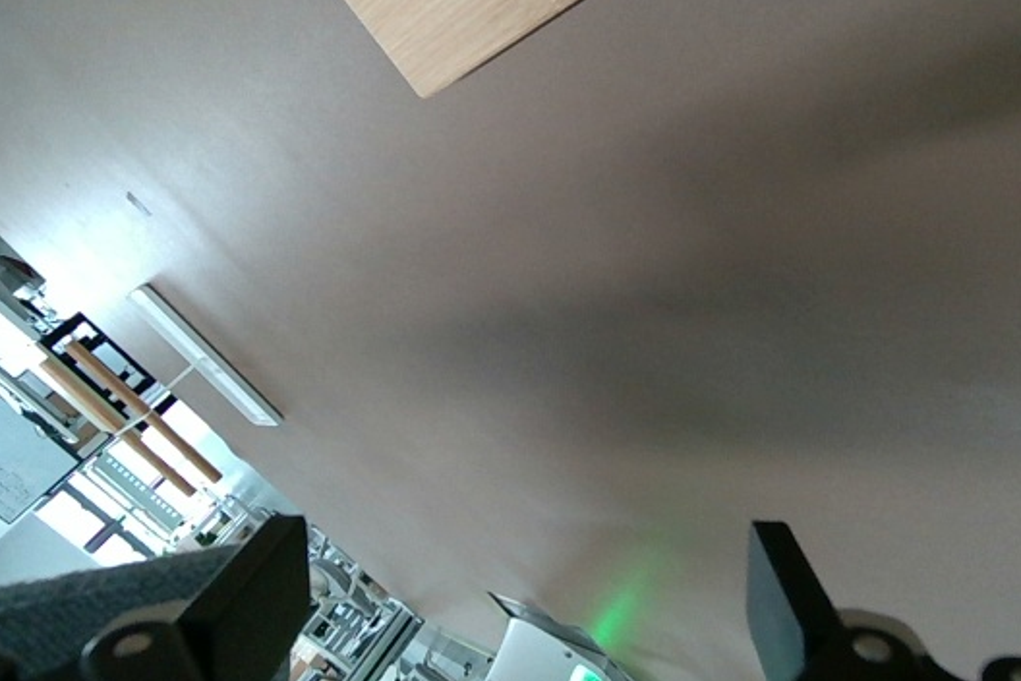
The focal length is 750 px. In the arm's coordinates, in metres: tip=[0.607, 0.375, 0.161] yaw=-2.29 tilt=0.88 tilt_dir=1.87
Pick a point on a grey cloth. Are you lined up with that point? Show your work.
Grey cloth: at (35, 621)
Spot straight below the gripper: (798, 141)
Gap right in the image ≈ -0.129 m
Gap up in the image ≈ -0.069 m
Image right, in the arm's axes = (cos(yaw), sin(yaw)) = (cos(-2.29), sin(-2.29)) = (-0.659, -0.752)
Image up, in the arm's axes = (-sin(yaw), cos(yaw)) = (0.752, -0.659)
Move = gap right × image right + gap up × image up = -0.129 × (-0.659, -0.752) + (-0.069) × (0.752, -0.659) = (0.033, 0.142) m
New position = tip + move = (0.607, 0.375) + (0.033, 0.142) = (0.640, 0.517) m
Length of the move = √(0.033² + 0.142²) = 0.146 m
Lined up (within 0.02 m)? 0.146 ≥ 0.02, so no
